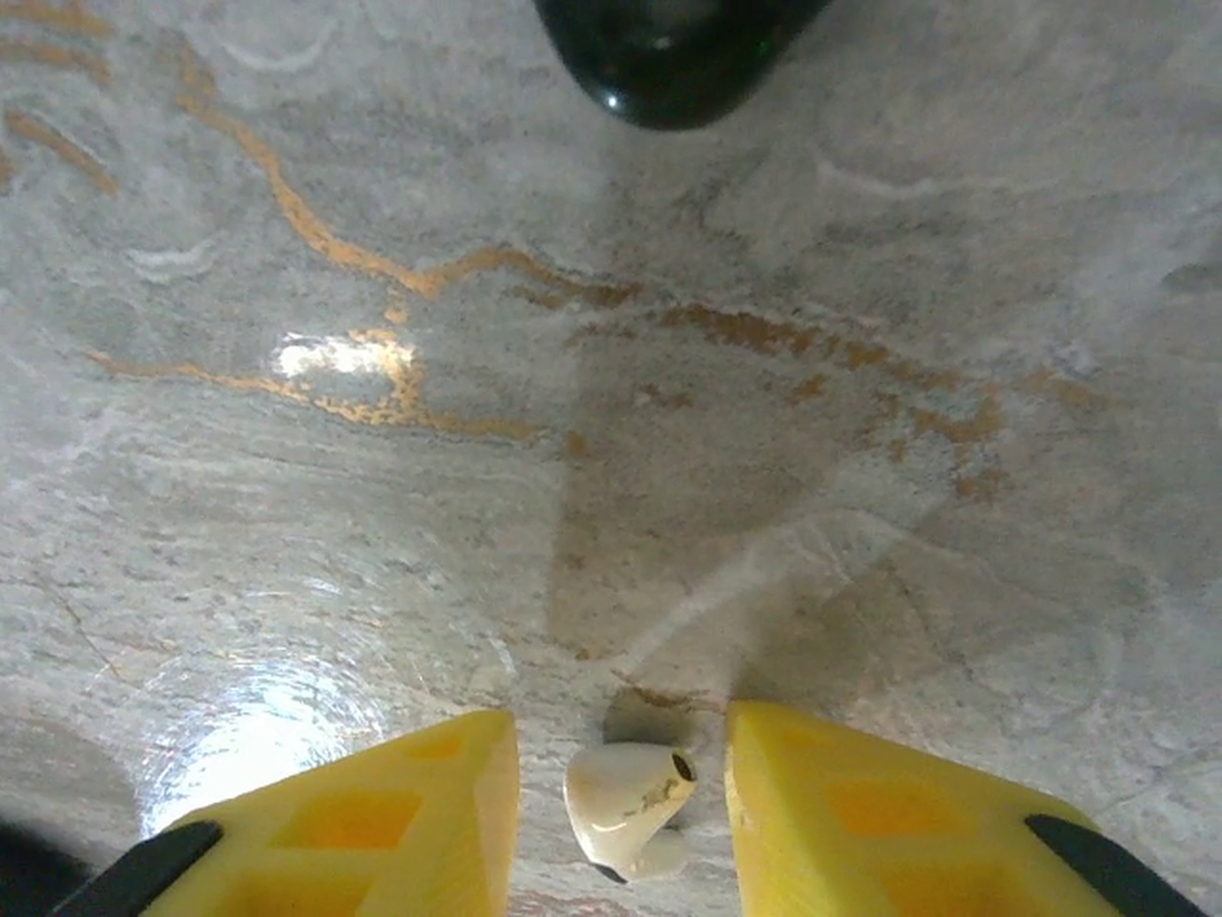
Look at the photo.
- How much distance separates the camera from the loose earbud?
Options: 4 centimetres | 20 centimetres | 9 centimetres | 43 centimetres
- 9 centimetres
